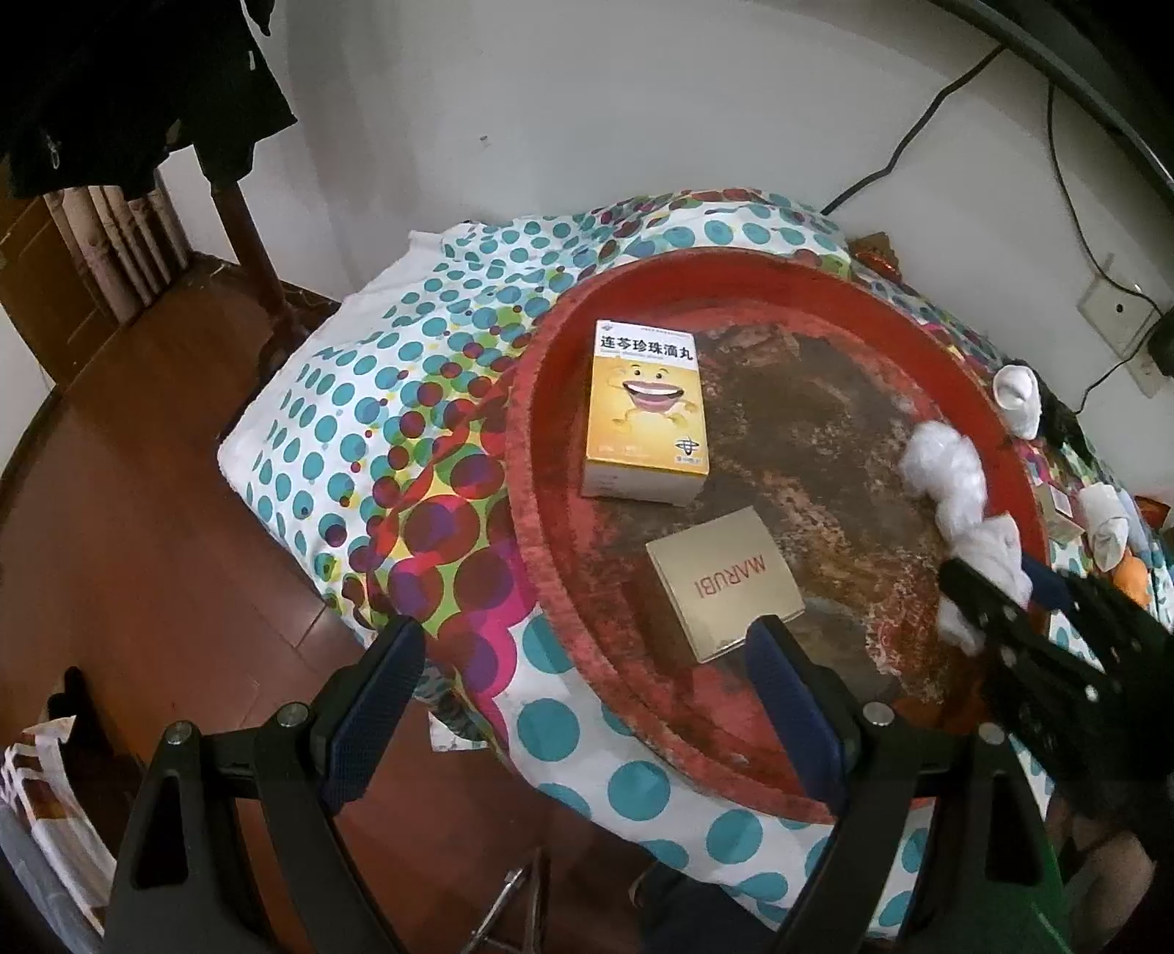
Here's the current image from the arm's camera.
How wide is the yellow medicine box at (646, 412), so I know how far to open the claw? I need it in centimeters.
5.1 centimeters
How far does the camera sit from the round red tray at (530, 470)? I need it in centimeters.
16.2 centimeters
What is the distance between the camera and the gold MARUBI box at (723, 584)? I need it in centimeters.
13.9 centimeters
